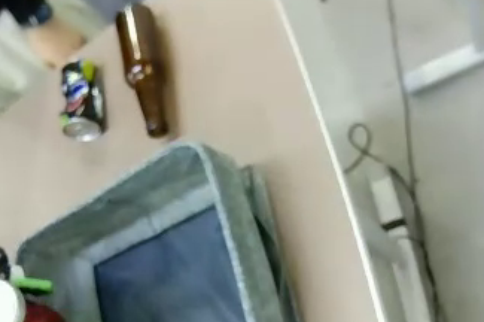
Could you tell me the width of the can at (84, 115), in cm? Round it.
approximately 5cm
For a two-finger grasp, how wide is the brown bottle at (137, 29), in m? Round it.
approximately 0.05m
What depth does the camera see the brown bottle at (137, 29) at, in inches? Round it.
approximately 26in
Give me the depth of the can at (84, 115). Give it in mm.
approximately 687mm
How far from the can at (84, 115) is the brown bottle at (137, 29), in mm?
approximately 131mm
